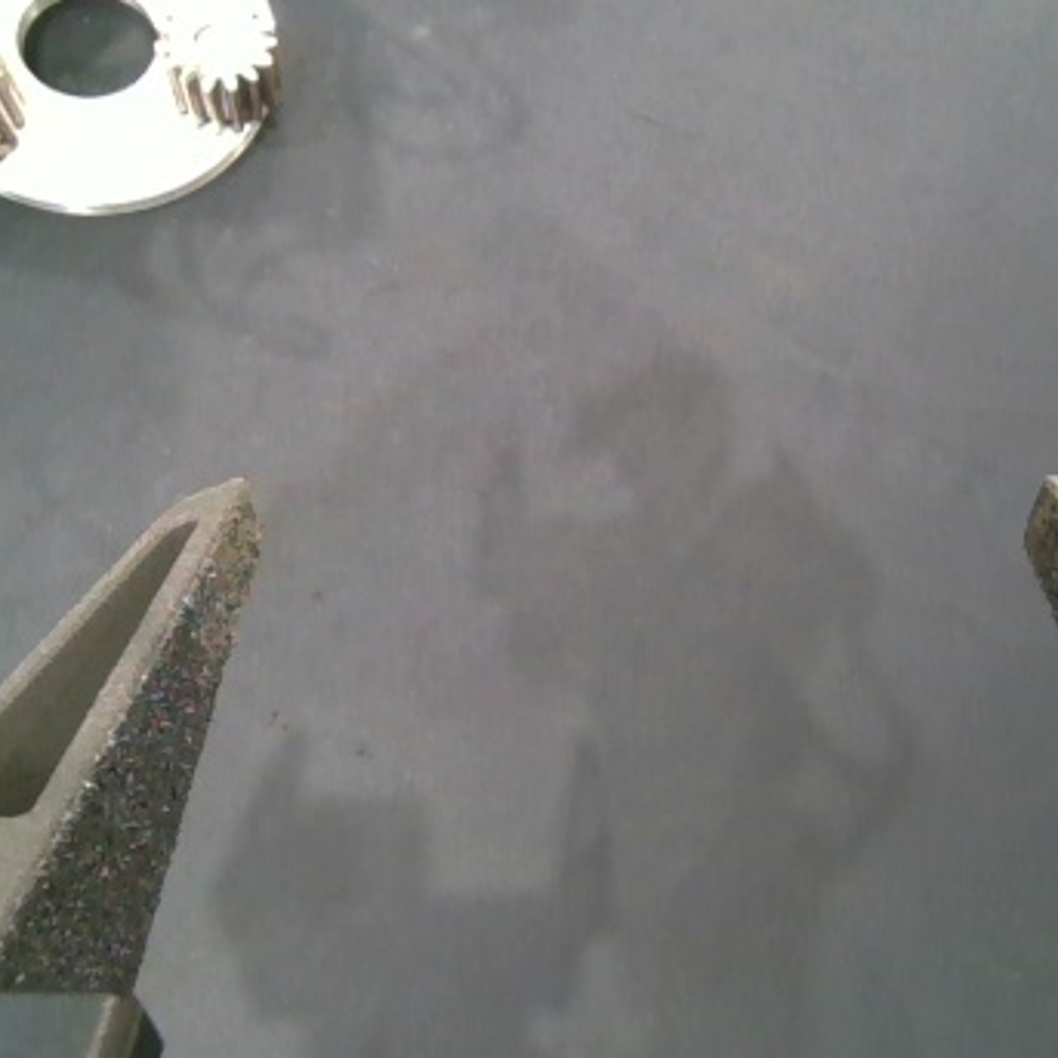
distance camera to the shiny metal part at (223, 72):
365 mm
